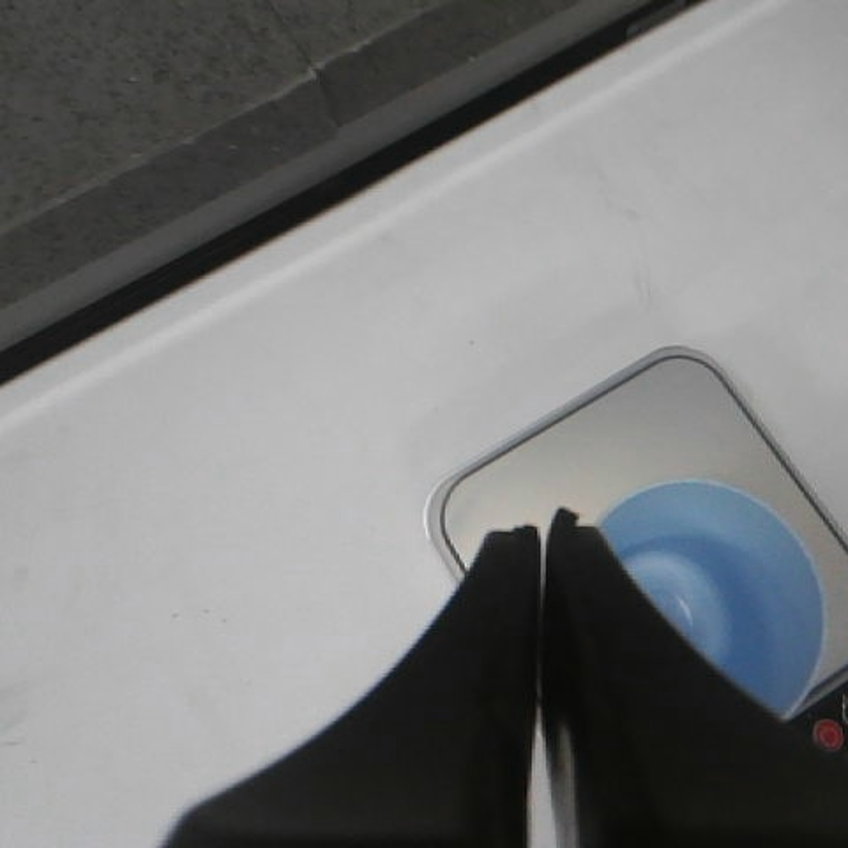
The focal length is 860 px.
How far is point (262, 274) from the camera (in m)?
0.418
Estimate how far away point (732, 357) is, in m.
0.403
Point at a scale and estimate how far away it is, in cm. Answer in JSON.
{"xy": [668, 419], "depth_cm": 35.7}
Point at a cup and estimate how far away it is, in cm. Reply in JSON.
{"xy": [707, 552], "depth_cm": 31.3}
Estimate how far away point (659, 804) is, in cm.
6.0
